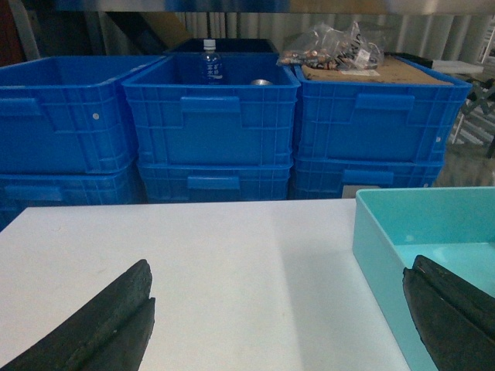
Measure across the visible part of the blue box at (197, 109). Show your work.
True size ≈ 29.0 cm
Opposite edges: (132, 109), (293, 110)
Size in the image = √((293 - 132)² + (110 - 109)²) = 161 px
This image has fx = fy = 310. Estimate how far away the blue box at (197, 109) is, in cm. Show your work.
Depth = focal length · true size / size in the image = 310 · 29.0 / 161 = 55.8 cm
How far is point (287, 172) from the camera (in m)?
0.63
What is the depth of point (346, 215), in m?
0.56
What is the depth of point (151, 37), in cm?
125.7
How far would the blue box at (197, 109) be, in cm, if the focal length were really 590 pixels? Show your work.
Depth = focal length · true size / size in the image = 590 · 29.0 / 161 = 106.3 cm
